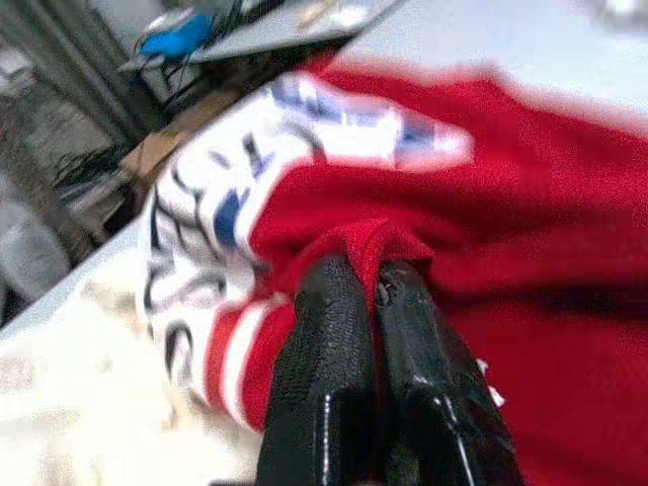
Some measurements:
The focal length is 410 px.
In this photo, of the spot at (308,350) and the spot at (165,259), the one closer to the camera is the spot at (308,350).
The scene depth at the spot at (350,122) is 5.9 in.
The range from the camera to the spot at (72,250) is 43.1 in.
The distance from the camera to the spot at (223,199) is 5.1 in.
Measured in 3D, the distance from the spot at (165,259) to the spot at (350,122) is 3.6 in.
